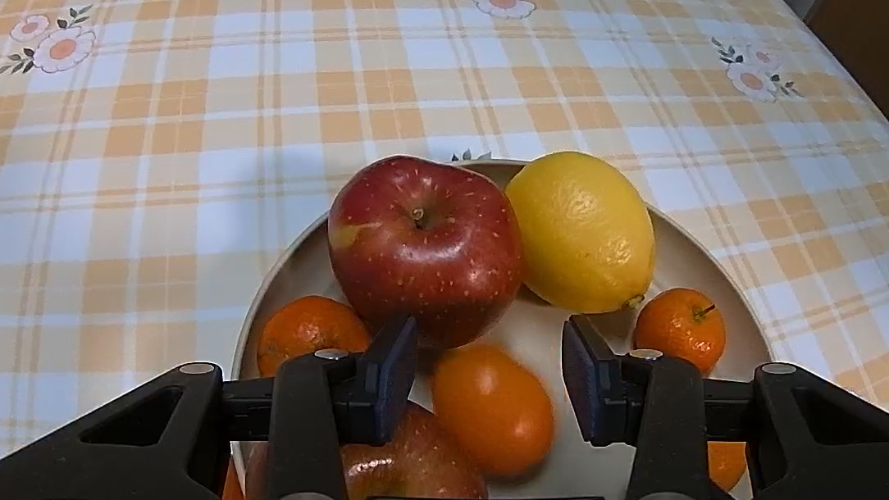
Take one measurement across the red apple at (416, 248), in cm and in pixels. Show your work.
Real size ≈ 6.2 cm
Endpoints: (329, 223), (519, 278)
Apparent size = √((519 - 329)² + (278 - 223)²) = 198 px
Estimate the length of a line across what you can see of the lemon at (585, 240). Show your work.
Real size ≈ 5.9 cm
Endpoints: (568, 152), (599, 312)
Apparent size = √((599 - 568)² + (312 - 152)²) = 163 px
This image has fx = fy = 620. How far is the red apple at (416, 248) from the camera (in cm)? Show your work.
Distance = focal length · real size / apparent size = 620 · 6.2 / 198 = 19.4 cm
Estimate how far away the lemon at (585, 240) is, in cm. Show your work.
Distance = focal length · real size / apparent size = 620 · 5.9 / 163 = 22.4 cm
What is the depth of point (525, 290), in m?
0.239
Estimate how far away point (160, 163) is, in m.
0.247
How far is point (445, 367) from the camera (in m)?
0.187
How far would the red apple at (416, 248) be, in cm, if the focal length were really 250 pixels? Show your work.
Distance = focal length · real size / apparent size = 250 · 6.2 / 198 = 7.8 cm
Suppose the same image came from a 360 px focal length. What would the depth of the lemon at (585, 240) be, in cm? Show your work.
Distance = focal length · real size / apparent size = 360 · 5.9 / 163 = 13.0 cm
